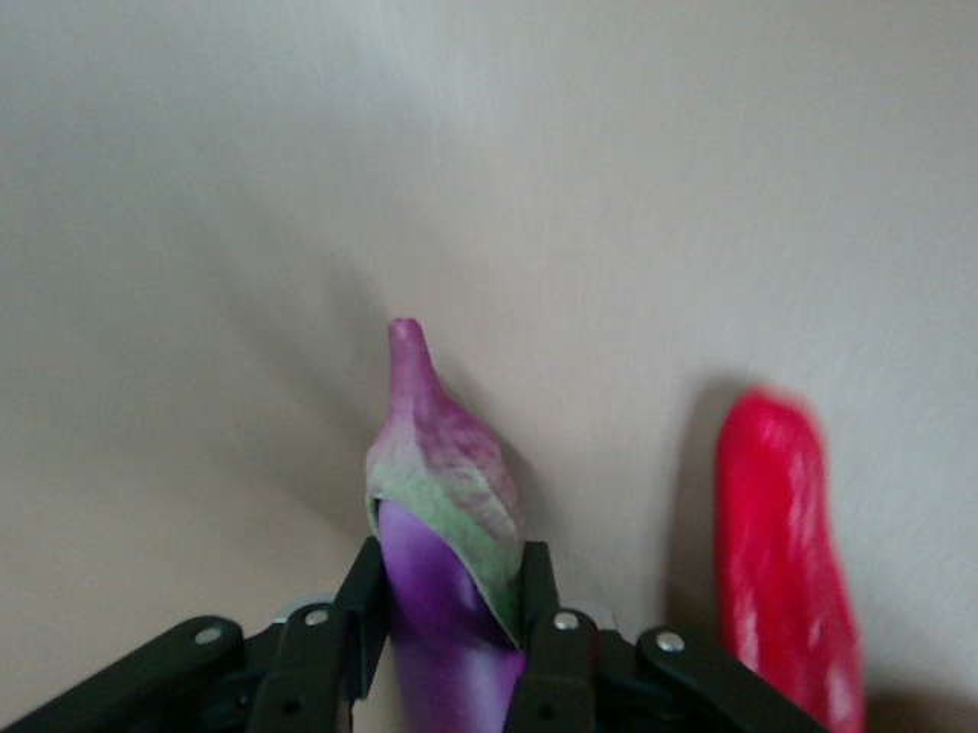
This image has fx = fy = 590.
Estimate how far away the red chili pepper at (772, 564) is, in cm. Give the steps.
Real size ≈ 3.0 cm
Edge pixels: (717, 569), (836, 559)
Size in the image = √((836 - 717)² + (569 - 559)²) = 119 px
Distance from the camera = focal length × real size / size in the image = 590 × 3.0 / 119 = 14.9 cm
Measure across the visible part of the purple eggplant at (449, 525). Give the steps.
Real size ≈ 3.4 cm
Edge pixels: (379, 538), (520, 513)
Size in the image = √((520 - 379)² + (538 - 513)²) = 143 px
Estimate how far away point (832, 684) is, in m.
0.146
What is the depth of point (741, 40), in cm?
15.2
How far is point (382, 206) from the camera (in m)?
0.164
